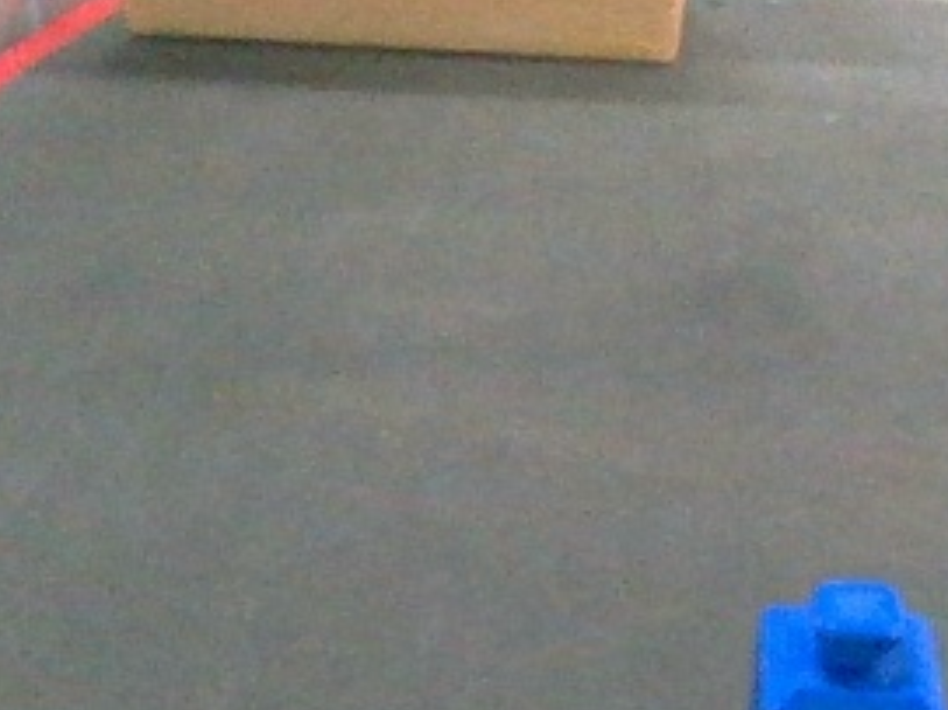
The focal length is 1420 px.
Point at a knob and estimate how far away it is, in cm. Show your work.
Pixel: (858, 613)
Opposite edges: (858, 582), (858, 680)
Span in pixels = 680 - 582 = 98 px
True span ≈ 2.4 cm
Depth = focal length × true span / span in pixels = 1420 × 2.4 / 98 = 34.8 cm
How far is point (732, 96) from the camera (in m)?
1.07
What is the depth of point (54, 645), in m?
0.46
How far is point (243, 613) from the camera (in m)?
0.48
